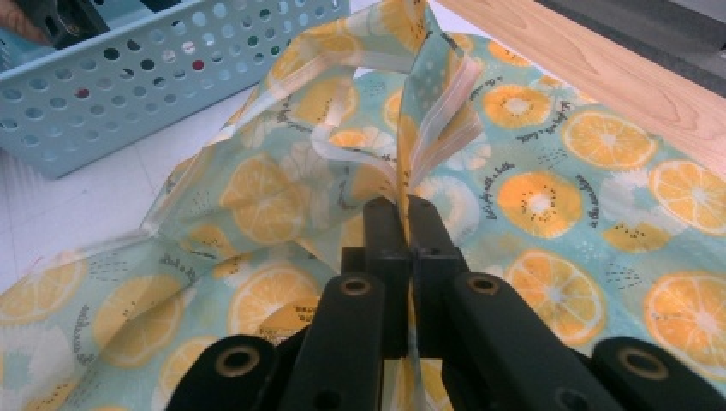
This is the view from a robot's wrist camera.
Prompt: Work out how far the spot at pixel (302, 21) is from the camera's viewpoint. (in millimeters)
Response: 290mm

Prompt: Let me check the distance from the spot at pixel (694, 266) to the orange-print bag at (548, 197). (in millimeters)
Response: 77mm

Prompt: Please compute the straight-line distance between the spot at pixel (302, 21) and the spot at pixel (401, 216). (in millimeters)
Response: 242mm

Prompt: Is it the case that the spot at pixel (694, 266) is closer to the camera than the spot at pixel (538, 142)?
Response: yes

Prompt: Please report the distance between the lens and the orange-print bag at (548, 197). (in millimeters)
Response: 225mm

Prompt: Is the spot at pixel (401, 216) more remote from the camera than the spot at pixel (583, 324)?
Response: no

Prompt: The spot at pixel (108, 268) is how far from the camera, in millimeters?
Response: 202mm

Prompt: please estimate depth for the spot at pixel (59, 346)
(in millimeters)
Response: 182mm

